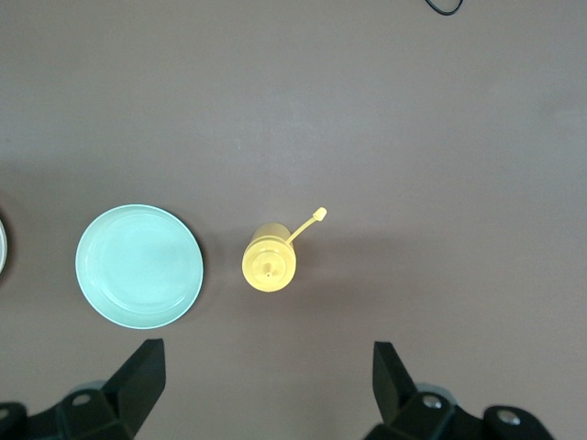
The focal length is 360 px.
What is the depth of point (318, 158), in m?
0.55
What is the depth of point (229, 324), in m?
0.59
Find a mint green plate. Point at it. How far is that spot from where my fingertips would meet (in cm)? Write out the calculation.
Where the fingertips would meet: pixel (272, 350), depth ≈ 16.4 cm
Mint green plate: pixel (139, 265), depth ≈ 56.7 cm
Forward = object depth - fingertip depth = 56.7 - 16.4 = 40.3 cm
Right of the fingertips ≈ -23.9 cm
Down from the fingertips ≈ 1.1 cm
Straight-line distance = sqrt(forward^2 + right^2 + down^2) = sqrt(40.3^2 + (-23.9)^2 + 1.1^2) = 46.9 cm
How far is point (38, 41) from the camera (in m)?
0.53
